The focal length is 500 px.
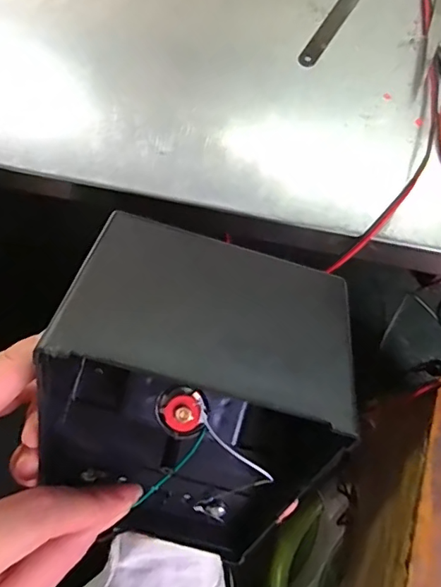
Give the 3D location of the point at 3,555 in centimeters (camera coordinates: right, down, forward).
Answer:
(-7.5, 9.1, 17.4)

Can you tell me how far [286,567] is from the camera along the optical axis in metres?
0.72

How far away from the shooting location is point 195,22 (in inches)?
29.38

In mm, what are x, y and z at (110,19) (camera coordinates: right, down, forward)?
(-161, -402, 732)

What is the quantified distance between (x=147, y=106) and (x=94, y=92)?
0.09 meters

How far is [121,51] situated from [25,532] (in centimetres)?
74.3

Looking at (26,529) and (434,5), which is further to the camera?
(434,5)

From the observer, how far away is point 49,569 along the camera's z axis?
0.20m

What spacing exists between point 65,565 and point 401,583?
24.8 centimetres

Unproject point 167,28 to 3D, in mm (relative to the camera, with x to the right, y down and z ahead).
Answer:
(-79, -397, 747)

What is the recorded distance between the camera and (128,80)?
0.79 meters

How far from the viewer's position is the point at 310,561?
2.326 feet

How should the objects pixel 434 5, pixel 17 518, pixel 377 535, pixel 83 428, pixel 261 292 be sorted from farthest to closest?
pixel 377 535, pixel 434 5, pixel 261 292, pixel 83 428, pixel 17 518

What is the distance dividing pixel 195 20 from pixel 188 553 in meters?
0.72

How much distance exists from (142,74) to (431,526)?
0.72 m

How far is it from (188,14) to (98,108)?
0.663 feet

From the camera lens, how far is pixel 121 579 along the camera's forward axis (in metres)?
0.29

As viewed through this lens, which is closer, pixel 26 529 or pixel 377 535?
pixel 26 529

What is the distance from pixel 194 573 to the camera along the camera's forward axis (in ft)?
0.96

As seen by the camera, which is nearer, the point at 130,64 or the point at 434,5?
the point at 434,5

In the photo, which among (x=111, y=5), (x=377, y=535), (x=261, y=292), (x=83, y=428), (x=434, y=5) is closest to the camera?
(x=83, y=428)

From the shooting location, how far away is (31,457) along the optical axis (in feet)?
0.65

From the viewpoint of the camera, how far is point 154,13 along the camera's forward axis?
0.73 meters
